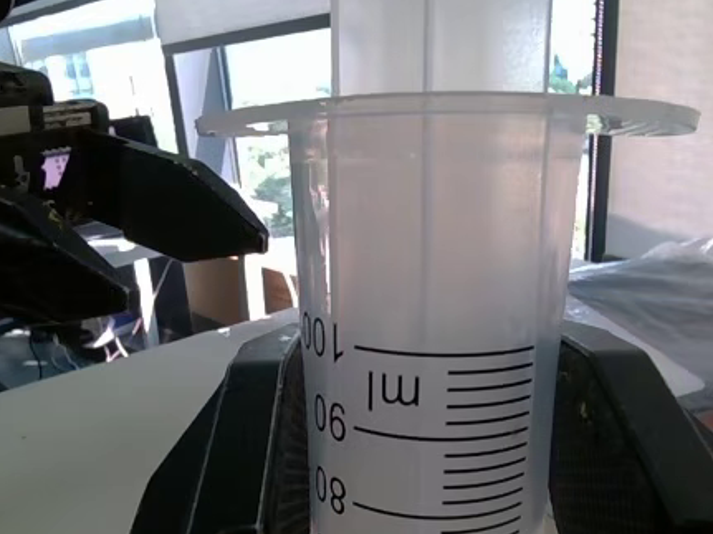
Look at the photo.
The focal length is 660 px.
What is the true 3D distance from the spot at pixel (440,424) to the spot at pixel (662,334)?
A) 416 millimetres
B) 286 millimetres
A
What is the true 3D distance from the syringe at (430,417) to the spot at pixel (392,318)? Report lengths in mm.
13 millimetres
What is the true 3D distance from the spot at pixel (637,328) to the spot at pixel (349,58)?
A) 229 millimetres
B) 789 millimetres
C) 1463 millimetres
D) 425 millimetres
D
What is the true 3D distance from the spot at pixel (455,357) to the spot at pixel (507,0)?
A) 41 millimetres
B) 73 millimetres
A
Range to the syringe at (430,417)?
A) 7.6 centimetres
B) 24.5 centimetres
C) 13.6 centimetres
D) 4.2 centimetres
A
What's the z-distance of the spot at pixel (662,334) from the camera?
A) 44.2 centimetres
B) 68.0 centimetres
A
